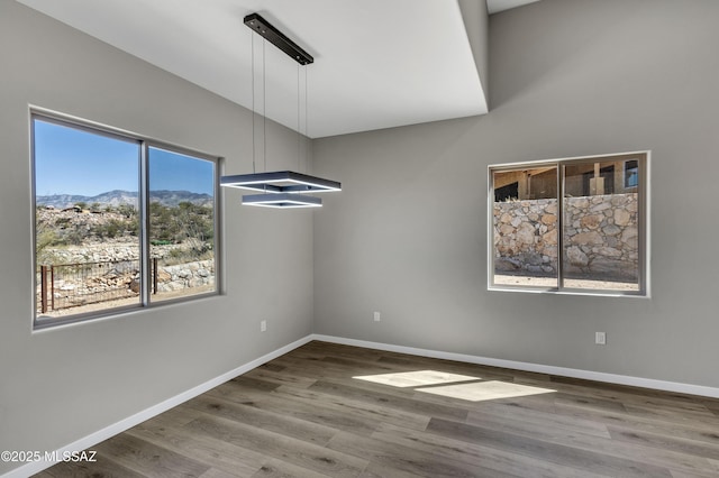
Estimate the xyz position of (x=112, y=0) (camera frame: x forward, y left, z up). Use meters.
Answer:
(2.00, 1.48, 1.43)

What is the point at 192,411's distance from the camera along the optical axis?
2848mm

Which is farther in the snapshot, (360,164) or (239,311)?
(360,164)

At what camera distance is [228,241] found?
350cm

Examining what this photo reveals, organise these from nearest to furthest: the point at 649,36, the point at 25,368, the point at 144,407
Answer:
the point at 25,368 < the point at 144,407 < the point at 649,36

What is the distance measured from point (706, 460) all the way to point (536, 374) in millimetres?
1436

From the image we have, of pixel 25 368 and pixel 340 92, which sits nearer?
pixel 25 368

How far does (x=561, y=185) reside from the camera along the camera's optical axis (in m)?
3.61

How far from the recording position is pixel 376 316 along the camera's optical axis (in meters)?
4.45

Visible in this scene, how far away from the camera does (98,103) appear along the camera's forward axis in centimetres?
243

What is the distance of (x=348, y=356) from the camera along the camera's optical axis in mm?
4176

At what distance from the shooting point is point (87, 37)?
2.36m

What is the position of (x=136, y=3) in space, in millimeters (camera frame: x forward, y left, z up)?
(2025, 1352, 1427)

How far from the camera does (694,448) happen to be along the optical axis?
90.6 inches

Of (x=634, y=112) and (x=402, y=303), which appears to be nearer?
(x=634, y=112)

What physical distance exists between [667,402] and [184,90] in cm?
512

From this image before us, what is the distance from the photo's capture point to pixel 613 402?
9.66ft

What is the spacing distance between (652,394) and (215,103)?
5.00m

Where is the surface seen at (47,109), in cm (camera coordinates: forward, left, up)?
(218, 203, 85)

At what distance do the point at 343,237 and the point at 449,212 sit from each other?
4.93 ft

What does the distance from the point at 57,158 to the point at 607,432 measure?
443cm

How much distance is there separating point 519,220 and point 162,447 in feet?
12.9

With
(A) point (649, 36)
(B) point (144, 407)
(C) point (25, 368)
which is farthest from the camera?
(A) point (649, 36)
